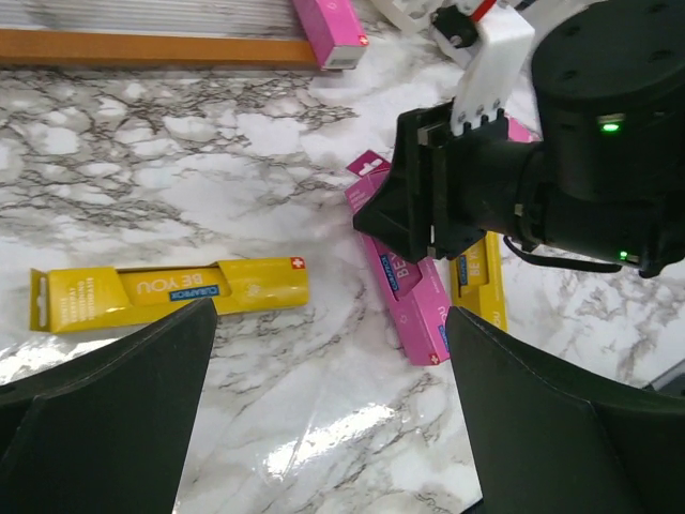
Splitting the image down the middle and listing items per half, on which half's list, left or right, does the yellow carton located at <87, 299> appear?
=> Left.
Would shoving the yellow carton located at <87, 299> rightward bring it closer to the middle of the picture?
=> Yes.
